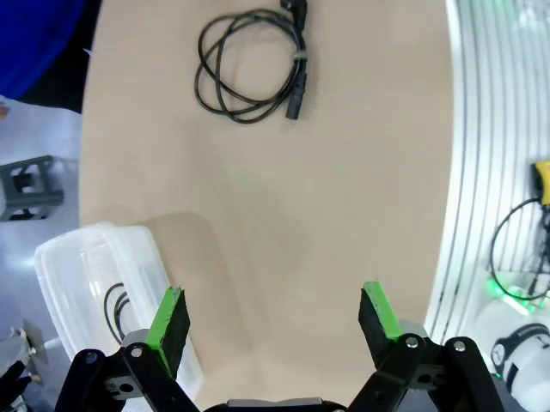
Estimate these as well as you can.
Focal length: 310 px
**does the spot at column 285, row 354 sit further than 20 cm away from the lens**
Yes.

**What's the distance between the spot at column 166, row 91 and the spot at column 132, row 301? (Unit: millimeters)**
309 mm.

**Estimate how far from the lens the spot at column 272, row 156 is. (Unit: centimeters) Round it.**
41 cm.

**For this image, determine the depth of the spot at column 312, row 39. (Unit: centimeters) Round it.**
38 cm.

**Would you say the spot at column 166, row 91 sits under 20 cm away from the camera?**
No.

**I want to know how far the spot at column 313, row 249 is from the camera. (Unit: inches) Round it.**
17 in.

